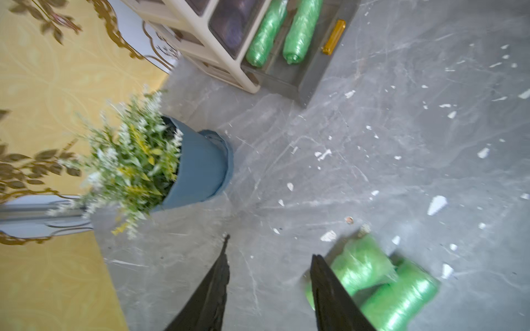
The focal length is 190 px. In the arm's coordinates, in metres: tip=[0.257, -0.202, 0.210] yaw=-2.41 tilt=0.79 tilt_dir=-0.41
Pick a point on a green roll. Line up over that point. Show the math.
Green roll: pixel (400, 299)
Going straight down, the gripper lands at: (319, 226)
Gap right in the image: about 0.086 m
Gap up in the image: about -0.065 m
Image right, in the arm's axes = (cos(yaw), sin(yaw)) = (cos(-2.41), sin(-2.41)) = (-0.744, -0.668)
Image up, in the arm's axes = (-sin(yaw), cos(yaw)) = (0.668, -0.744)
Move = gap right * image right + gap up * image up = 0.086 * (-0.744, -0.668) + (-0.065) * (0.668, -0.744) = (-0.107, -0.009) m
Target = tip + move = (0.257, -0.202) + (-0.107, -0.009) = (0.150, -0.211) m
Distance to move = sqrt((-0.107)^2 + (-0.009)^2) = 0.107 m
Lined up before the move (within 0.02 m)? 0.107 >= 0.02, so no
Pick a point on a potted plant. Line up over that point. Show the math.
Potted plant: pixel (155, 164)
Going straight down, the gripper lands at: (319, 226)
Gap right in the image: about -0.157 m
Gap up in the image: about 0.071 m
Image right, in the arm's axes = (cos(yaw), sin(yaw)) = (cos(-2.41), sin(-2.41)) = (-0.744, -0.668)
Image up, in the arm's axes = (-sin(yaw), cos(yaw)) = (0.668, -0.744)
Move = gap right * image right + gap up * image up = -0.157 * (-0.744, -0.668) + 0.071 * (0.668, -0.744) = (0.164, 0.052) m
Target = tip + move = (0.257, -0.202) + (0.164, 0.052) = (0.421, -0.150) m
Distance to move = sqrt(0.164^2 + 0.052^2) = 0.172 m
Lined up before the move (within 0.02 m)? 0.172 >= 0.02, so no
